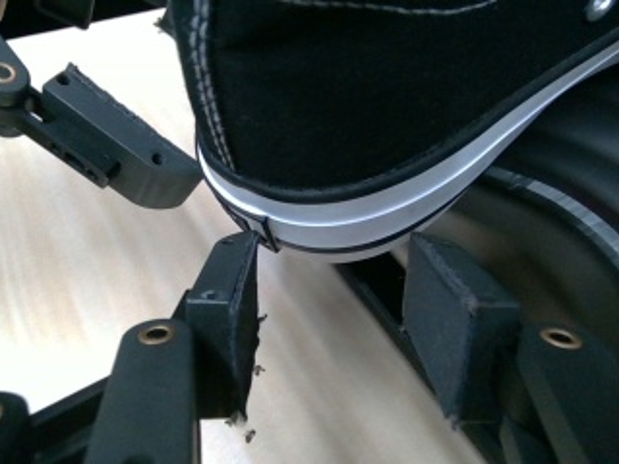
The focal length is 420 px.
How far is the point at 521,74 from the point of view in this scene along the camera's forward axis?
0.119m

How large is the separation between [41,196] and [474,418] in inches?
10.67

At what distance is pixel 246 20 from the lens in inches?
4.01

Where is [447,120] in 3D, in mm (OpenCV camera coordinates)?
(37, -30, 113)

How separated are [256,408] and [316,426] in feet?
0.092

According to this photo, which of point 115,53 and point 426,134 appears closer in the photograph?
point 426,134

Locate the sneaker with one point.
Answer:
[385, 95]

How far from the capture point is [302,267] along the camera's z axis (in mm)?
237

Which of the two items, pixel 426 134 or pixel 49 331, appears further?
pixel 49 331

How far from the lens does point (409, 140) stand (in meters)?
0.105

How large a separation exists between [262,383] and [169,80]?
25.6cm

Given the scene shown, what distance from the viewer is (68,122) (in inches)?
3.93

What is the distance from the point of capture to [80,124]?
99mm

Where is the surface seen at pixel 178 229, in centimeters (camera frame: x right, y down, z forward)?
(-7.8, -0.2, 24.6)

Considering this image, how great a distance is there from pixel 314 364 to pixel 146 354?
5.96 inches

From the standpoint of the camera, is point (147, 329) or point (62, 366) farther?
point (62, 366)

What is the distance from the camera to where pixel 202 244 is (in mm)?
241

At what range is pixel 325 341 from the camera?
21.1 cm
